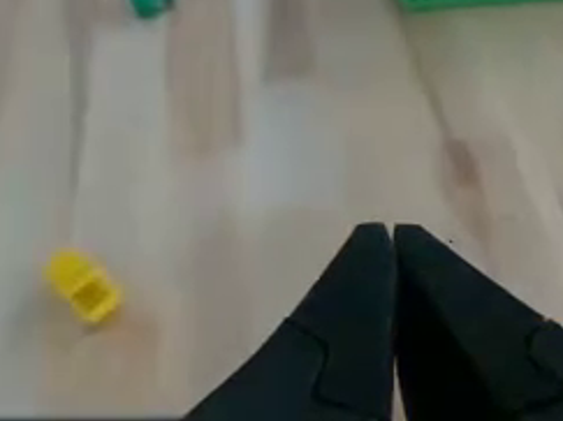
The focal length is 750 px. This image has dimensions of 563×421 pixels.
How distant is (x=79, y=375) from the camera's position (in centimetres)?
32.2

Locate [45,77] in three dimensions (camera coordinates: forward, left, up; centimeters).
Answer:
(44.5, 13.7, 7.8)

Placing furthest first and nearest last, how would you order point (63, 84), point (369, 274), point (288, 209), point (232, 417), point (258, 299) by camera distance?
point (63, 84) > point (288, 209) > point (258, 299) > point (369, 274) > point (232, 417)

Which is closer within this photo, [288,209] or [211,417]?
[211,417]

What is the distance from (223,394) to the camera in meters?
0.064

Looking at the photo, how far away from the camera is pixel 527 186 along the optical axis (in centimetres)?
35.1

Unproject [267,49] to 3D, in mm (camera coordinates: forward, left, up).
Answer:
(435, 8, 94)

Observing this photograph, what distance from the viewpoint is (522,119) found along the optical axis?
37.7cm

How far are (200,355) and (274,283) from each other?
0.044 meters

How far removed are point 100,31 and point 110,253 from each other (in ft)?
0.563

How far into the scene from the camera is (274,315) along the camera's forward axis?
0.327 meters

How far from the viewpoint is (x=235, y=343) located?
32.2 cm

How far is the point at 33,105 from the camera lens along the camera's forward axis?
43.2 cm

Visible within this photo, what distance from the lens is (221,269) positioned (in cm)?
34.6

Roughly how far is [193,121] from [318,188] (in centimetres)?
8.5

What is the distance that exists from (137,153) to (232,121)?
0.052m

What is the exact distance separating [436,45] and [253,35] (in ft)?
0.357

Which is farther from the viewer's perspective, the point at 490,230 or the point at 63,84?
the point at 63,84

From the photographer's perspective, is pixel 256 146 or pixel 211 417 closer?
pixel 211 417

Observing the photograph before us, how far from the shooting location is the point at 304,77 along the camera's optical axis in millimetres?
417

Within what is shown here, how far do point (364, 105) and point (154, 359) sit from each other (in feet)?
0.556

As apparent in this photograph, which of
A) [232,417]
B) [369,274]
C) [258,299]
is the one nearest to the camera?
[232,417]

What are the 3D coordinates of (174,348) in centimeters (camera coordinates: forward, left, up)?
(32.4, 4.4, -5.7)
